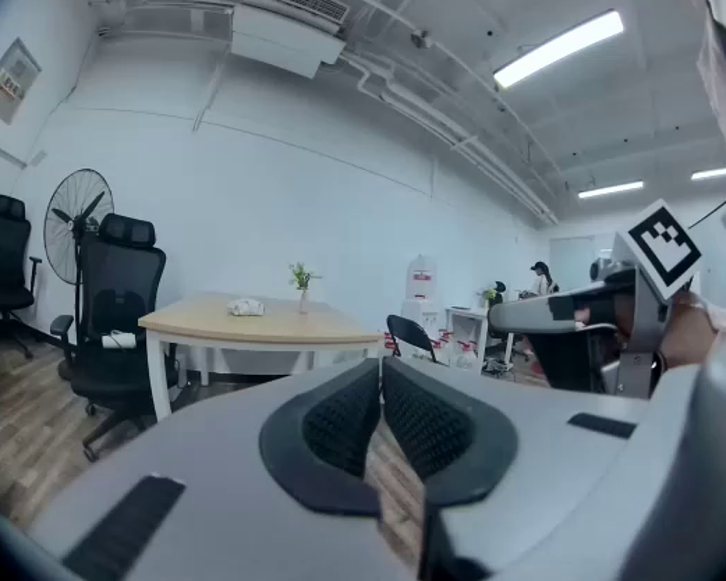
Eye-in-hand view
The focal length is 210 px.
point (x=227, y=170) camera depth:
1404 mm
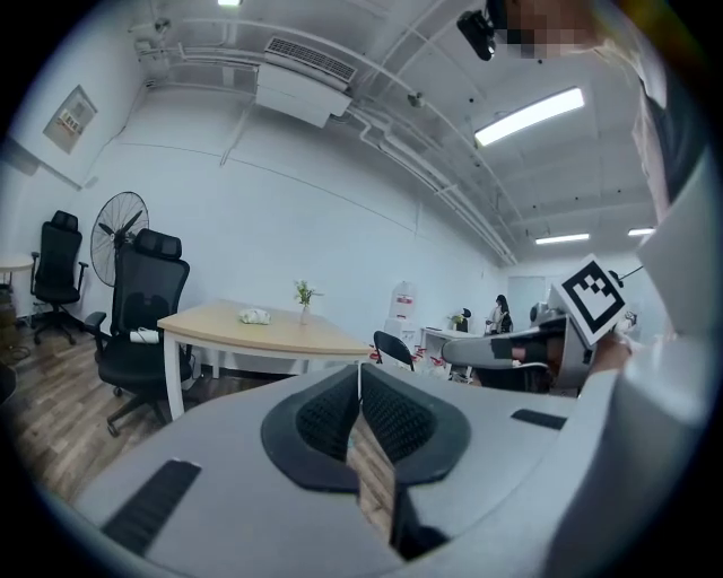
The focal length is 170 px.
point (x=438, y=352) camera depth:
2533 mm
